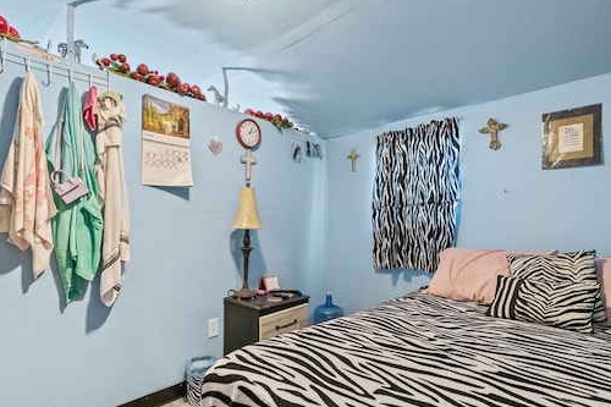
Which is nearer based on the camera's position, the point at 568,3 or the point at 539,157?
the point at 568,3

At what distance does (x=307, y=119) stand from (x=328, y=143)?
19.5 inches

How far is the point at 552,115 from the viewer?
87.9 inches

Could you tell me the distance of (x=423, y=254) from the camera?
264 cm

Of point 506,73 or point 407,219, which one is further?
point 407,219

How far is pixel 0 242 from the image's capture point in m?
1.47

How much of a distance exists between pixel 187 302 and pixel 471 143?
2401 millimetres

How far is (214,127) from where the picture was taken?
7.75 ft

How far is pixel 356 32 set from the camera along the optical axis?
1840 mm

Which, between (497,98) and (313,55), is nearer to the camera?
(313,55)

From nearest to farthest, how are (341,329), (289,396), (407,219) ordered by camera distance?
(289,396), (341,329), (407,219)

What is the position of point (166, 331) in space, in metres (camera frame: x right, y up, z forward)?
(-0.90, -0.84, 2.04)

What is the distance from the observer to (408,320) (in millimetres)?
1548

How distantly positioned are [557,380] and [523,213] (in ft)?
5.28

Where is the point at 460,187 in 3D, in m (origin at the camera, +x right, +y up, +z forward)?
(1.21, 0.11, 2.58)

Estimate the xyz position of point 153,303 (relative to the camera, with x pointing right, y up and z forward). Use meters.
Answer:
(-0.96, -0.64, 1.99)

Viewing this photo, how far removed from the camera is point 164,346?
2023 millimetres

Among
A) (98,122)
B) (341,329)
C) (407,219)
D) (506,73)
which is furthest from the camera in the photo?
(407,219)

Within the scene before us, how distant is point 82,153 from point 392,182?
7.38 ft

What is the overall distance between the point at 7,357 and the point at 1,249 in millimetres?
507

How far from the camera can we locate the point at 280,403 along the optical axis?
862 millimetres

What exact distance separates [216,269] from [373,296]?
149 centimetres

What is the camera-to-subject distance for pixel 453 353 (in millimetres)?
1153
